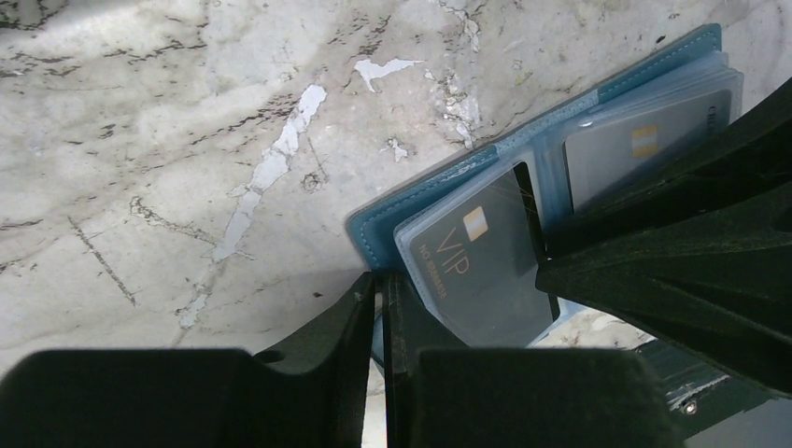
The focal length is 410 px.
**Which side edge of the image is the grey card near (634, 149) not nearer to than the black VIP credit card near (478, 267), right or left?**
left

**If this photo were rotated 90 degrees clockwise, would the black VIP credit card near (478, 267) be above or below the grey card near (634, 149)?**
above

